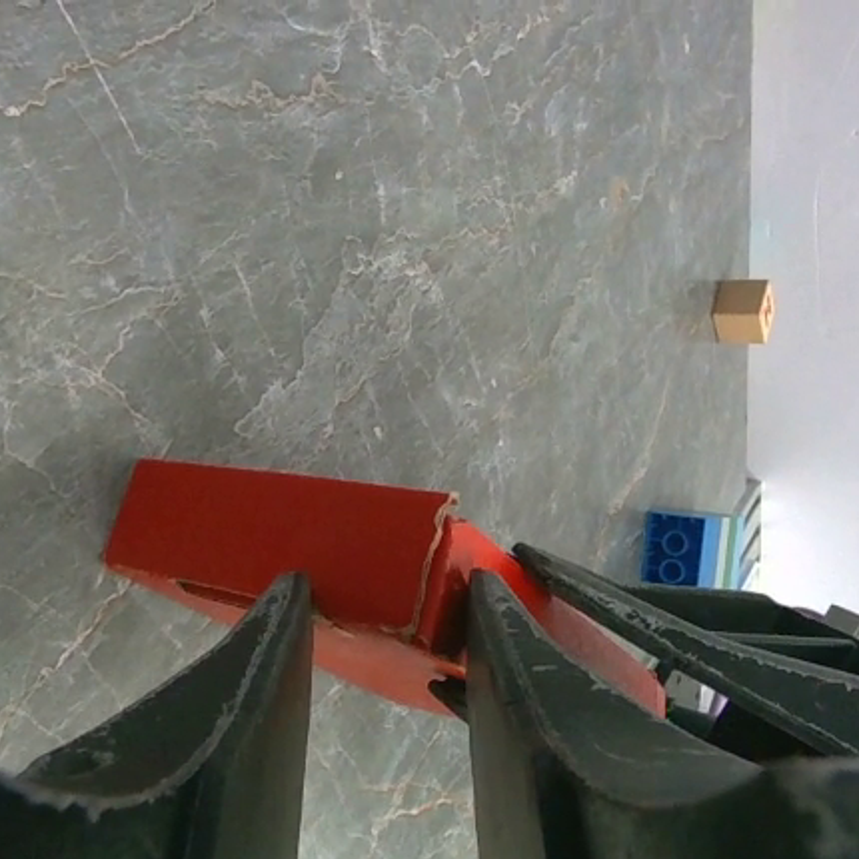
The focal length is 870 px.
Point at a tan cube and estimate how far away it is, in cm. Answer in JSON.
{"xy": [742, 312], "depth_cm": 54.6}
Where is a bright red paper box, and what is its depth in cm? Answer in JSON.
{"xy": [256, 524], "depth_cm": 16.3}
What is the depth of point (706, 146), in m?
0.506
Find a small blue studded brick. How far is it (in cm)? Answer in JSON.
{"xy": [680, 546], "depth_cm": 48.5}
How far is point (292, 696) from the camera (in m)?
0.100
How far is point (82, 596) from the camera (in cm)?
18.0
